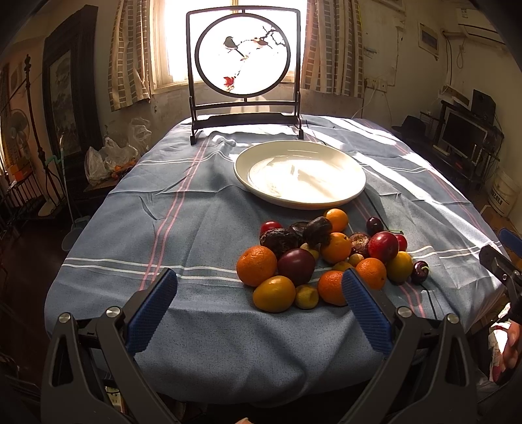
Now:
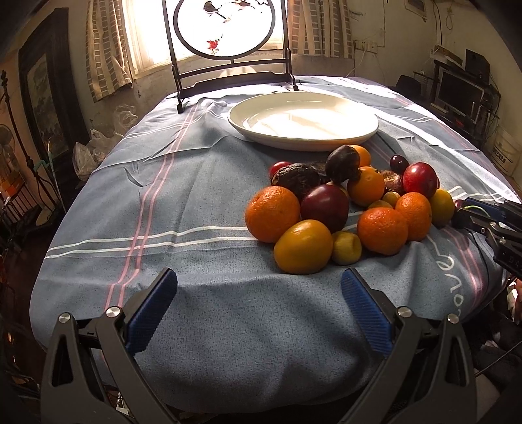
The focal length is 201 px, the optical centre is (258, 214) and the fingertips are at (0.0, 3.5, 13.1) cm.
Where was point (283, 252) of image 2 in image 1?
[258, 296]
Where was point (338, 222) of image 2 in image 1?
[304, 278]
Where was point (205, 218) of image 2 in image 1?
[206, 259]
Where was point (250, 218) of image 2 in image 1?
[239, 268]
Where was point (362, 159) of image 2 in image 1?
[339, 222]
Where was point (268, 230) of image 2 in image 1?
[251, 279]
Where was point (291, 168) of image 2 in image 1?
[275, 232]
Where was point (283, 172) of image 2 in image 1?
[269, 235]
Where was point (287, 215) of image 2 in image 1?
[265, 271]
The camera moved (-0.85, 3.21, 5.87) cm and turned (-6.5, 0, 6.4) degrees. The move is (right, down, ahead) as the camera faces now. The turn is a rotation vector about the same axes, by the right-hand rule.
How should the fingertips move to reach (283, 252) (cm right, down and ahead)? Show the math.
In image 1: (258, 296)
Lens distortion: too large to triangulate
Estimated depth: about 12.8 cm
Right of the camera = (x - centre x) * depth / focal length = (283 - 258) * 12.8 / 201 = 1.6 cm
Down from the camera = (y - centre y) * depth / focal length = (252 - 214) * 12.8 / 201 = 2.4 cm
Offset = (right, down, depth) - fingertips = (1.6, 2.4, 12.8) - (0.0, 3.5, 13.1) = (1.6, -1.1, -0.3) cm
Would the fingertips close on that exact spot? maybe
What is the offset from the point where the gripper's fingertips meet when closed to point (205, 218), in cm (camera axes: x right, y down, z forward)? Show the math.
In image 1: (206, 259)
Lens distortion: too large to triangulate
Estimated depth: about 19.1 cm
Right of the camera: about -5.2 cm
Down from the camera: about 0.4 cm
Offset = (right, down, depth) - fingertips = (-5.2, 0.4, 19.1) - (0.0, 3.5, 13.1) = (-5.2, -3.1, 6.0) cm
Would the fingertips close on that exact spot? no
